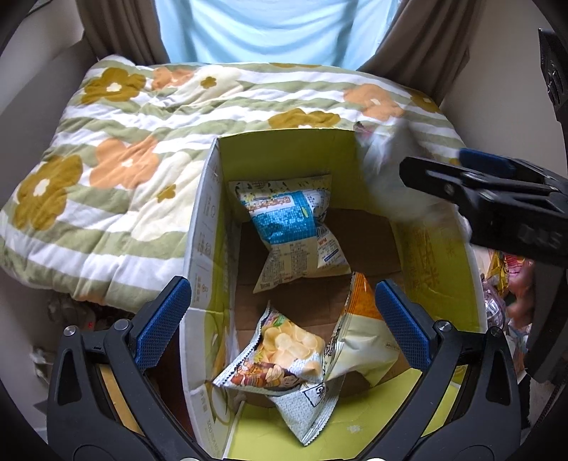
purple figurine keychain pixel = not in this picture
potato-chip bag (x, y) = column 280, row 351
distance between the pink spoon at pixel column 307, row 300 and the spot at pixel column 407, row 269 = not in the image
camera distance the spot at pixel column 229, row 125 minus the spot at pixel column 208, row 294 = 49.1 centimeters
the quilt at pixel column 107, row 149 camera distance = 51.5 centimeters
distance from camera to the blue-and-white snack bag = 20.6 centimeters
